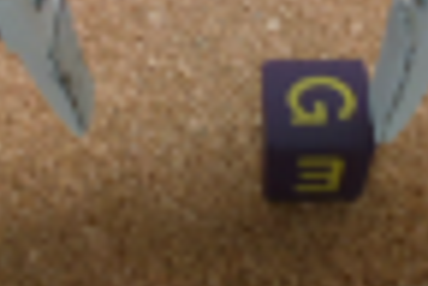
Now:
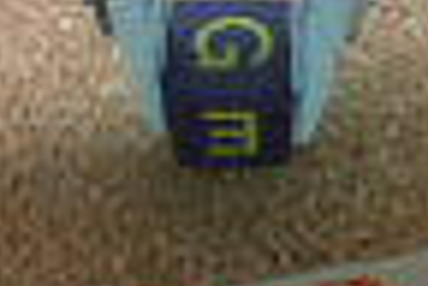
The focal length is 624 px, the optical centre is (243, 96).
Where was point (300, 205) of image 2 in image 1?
[369, 237]
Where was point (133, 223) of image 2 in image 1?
[225, 245]
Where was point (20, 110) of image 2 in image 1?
[118, 137]
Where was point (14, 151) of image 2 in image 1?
[116, 175]
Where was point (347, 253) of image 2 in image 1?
[411, 281]
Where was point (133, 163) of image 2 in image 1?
[221, 192]
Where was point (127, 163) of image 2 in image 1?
[216, 191]
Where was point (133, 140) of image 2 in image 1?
[221, 171]
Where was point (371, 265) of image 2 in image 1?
out of view
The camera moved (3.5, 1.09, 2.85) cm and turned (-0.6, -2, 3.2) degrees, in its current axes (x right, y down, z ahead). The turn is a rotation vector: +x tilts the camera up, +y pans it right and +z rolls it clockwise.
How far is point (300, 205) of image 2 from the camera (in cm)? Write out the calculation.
In image 1: (369, 237)
Lens distortion: small
With the camera's turn undone = (369, 237) rotated by (0.6, 2, -3.2) degrees = (399, 223)
Disparity in x = 399 - 300 = 99 px
Pixels from centre = 399 - 243 = 156 px
Depth = (focal length * move right - pixels from centre * move ahead) / disparity = (624 * 3.5 - 156 * 2.85) / 99 = (2184 - 444.6) / 99 = 1739.4 / 99 = 17.6 cm
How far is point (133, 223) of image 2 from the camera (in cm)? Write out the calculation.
In image 1: (225, 245)
Lens distortion: small
With the camera's turn undone = (225, 245) rotated by (0.6, 2, -3.2) degrees = (255, 238)
Disparity in x = 255 - 133 = 122 px
Pixels from centre = 255 - 243 = 12 px
Depth = (focal length * move right - pixels from centre * move ahead) / disparity = (624 * 3.5 - 12 * 2.85) / 122 = (2184 - 34.2) / 122 = 2149.8 / 122 = 17.6 cm
